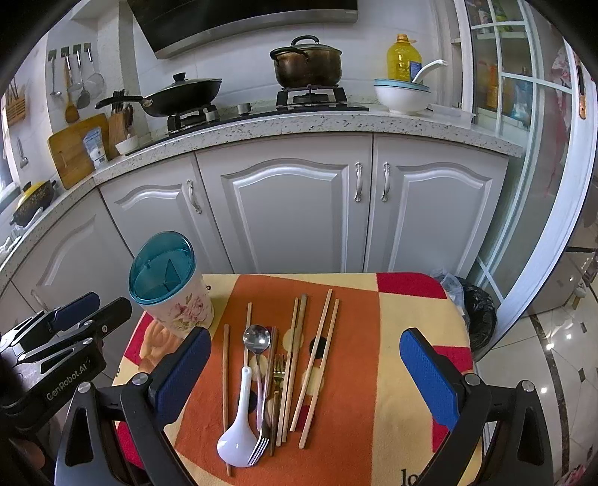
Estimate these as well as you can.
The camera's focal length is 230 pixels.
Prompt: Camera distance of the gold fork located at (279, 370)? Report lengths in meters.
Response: 0.29 meters

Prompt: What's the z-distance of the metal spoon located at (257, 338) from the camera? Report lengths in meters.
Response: 0.32 meters

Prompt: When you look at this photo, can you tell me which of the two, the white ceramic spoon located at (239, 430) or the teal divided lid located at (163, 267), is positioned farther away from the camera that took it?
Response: the teal divided lid

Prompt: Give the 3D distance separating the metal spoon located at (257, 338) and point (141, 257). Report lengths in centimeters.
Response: 23 centimeters

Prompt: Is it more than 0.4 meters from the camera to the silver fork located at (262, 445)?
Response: no

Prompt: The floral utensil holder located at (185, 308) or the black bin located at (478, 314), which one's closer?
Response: the floral utensil holder

